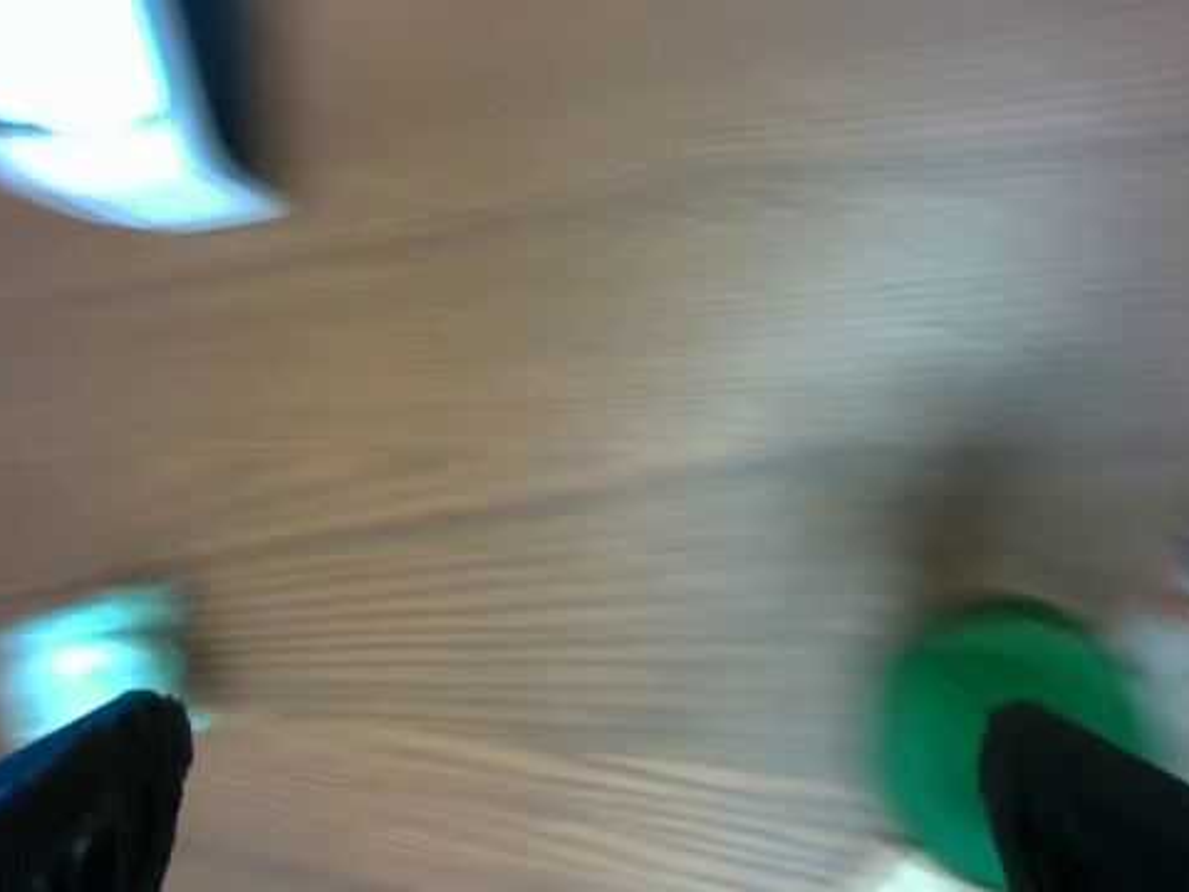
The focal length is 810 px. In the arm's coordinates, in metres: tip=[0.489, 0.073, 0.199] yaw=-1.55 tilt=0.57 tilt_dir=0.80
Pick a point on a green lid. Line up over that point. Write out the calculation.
Green lid: at (1006, 652)
Where the gripper would land: (842, 524)
Offset right in the picture ≈ 0.050 m
Offset up in the picture ≈ -0.019 m
Picture right, in the arm's axes = (cos(yaw), sin(yaw)) = (cos(-1.55), sin(-1.55)) = (0.021, -1.000)
Picture up, in the arm's axes = (-sin(yaw), cos(yaw)) = (1.000, 0.021)
Move = offset right * picture right + offset up * picture up = 0.050 * (0.021, -1.000) + (-0.019) * (1.000, 0.021) = (-0.018, -0.050) m
Target = tip + move = (0.489, 0.073) + (-0.018, -0.050) = (0.471, 0.023) m
Distance to move = sqrt((-0.018)^2 + (-0.050)^2) = 0.053 m
Lined up before moving (within 0.02 m)? 0.053 >= 0.02, so no
